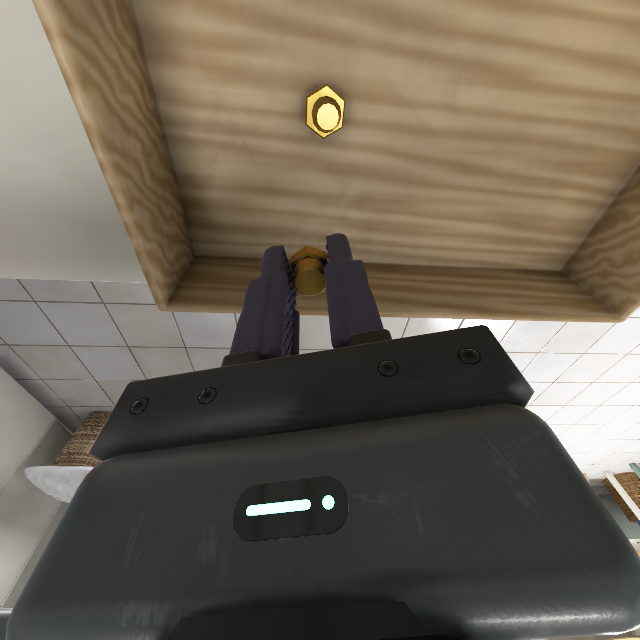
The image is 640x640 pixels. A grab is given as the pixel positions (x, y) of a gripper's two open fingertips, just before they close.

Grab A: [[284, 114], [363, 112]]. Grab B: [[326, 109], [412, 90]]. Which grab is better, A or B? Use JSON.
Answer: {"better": "A", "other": "blocked"}

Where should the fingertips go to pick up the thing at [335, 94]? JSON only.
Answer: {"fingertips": [[297, 136], [354, 82]]}

